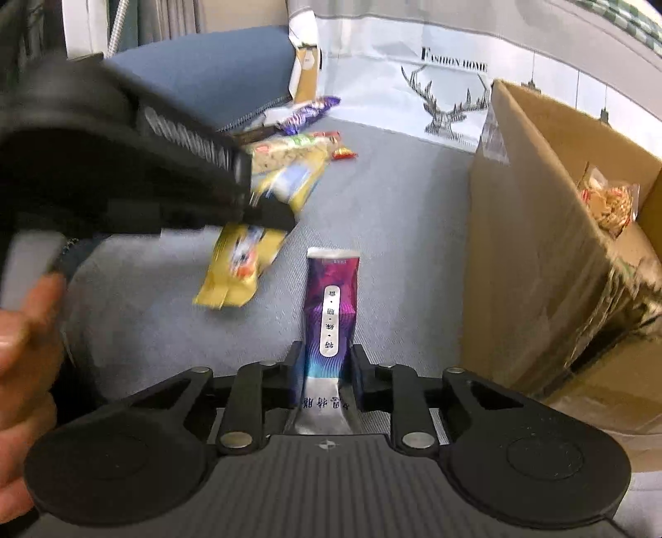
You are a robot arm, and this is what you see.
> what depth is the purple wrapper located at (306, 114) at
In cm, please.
Around 41.2cm.
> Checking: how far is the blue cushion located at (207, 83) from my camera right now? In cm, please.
Around 28.9cm.
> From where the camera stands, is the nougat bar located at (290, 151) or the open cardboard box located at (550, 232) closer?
The open cardboard box.
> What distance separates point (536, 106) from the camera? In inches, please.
Around 10.2in.
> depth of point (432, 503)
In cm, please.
Around 3.9cm.
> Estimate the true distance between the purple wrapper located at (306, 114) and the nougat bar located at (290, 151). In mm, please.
Around 137mm.
